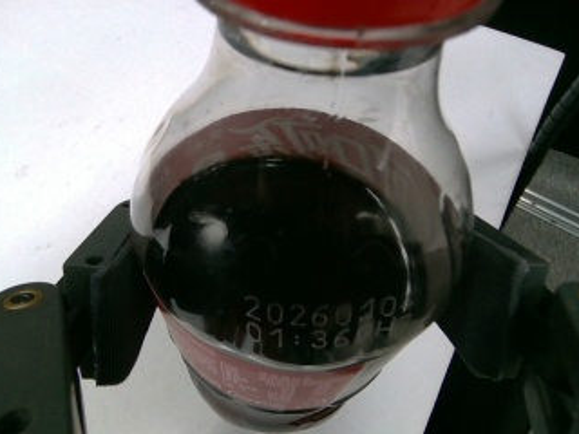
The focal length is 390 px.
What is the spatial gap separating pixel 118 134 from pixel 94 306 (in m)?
0.236

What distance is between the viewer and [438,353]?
0.206m

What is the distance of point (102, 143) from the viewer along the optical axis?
0.268 meters

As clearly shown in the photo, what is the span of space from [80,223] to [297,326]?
0.683 ft

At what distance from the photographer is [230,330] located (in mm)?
69

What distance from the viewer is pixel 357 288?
0.219 ft

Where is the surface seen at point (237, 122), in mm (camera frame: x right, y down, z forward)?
(-9, -15, 64)

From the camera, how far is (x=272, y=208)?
0.210ft

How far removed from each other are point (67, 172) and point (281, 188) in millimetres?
239

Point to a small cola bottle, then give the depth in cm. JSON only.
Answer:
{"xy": [297, 226], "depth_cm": 6.4}

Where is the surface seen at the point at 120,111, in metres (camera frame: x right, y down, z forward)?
(-0.129, -0.081, 0.289)

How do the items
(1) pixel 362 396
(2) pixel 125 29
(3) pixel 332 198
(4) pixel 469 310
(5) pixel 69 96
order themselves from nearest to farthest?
(3) pixel 332 198
(4) pixel 469 310
(1) pixel 362 396
(5) pixel 69 96
(2) pixel 125 29

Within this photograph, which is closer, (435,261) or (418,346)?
(435,261)

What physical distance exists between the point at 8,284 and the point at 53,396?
201mm

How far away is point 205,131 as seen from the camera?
66 millimetres

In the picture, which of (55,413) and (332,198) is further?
(332,198)

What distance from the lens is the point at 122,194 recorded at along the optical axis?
0.246 m

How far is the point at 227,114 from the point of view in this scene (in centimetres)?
6.4
